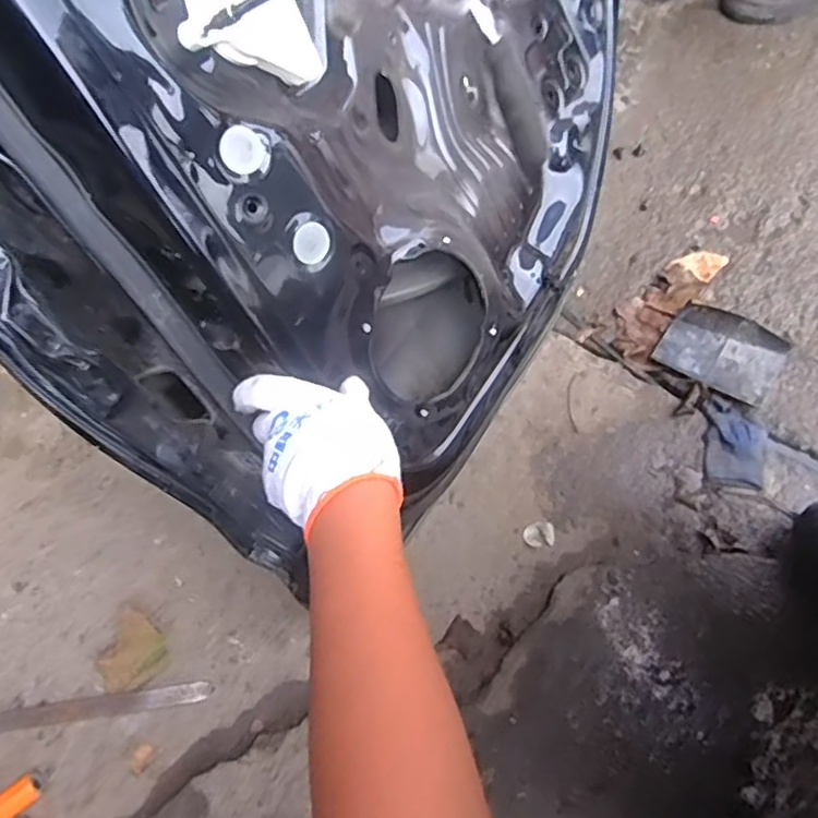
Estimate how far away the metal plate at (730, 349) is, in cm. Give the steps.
Edge pixels: (668, 325), (779, 377)
True size ≈ 15.5 cm
Size in pixels = √((779 - 668)² + (377 - 325)²) = 123 px
Focal length ≈ 670 px
Depth = focal length · true size / size in pixels = 670 · 15.5 / 123 = 84.4 cm
